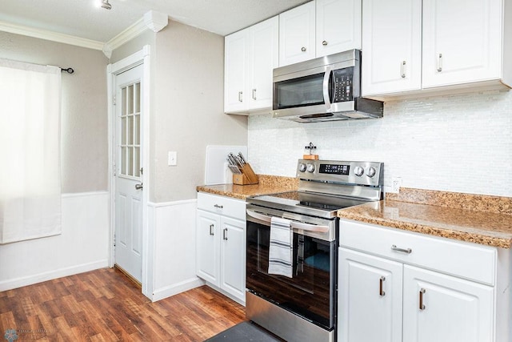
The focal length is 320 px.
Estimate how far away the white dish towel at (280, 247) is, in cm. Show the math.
Endpoints: (282, 218), (280, 275)
Real size ≈ 34.4 cm
Size in the image = √((282 - 280)² + (275 - 218)²) = 57 px
Depth = focal length × real size / size in the image = 320 × 34.4 / 57 = 193.1 cm
